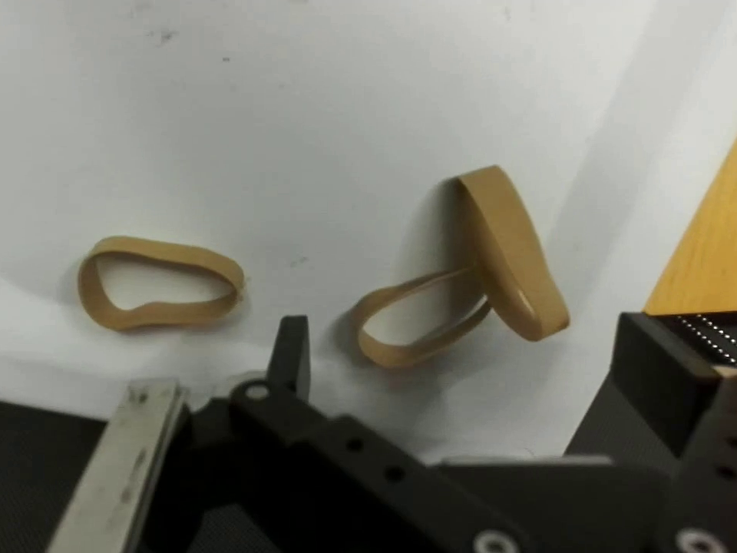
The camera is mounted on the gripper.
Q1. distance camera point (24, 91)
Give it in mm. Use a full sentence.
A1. Point (24, 91) has a depth from the camera of 161 mm.

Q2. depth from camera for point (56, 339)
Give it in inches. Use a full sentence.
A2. Point (56, 339) has a depth from the camera of 7.6 in.

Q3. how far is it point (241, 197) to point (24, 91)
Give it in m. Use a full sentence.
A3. Point (241, 197) and point (24, 91) are 0.067 m apart.

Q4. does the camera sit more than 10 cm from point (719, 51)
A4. yes

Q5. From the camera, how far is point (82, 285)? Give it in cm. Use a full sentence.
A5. Point (82, 285) has a depth from the camera of 18.0 cm.

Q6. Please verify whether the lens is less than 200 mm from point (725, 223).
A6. no

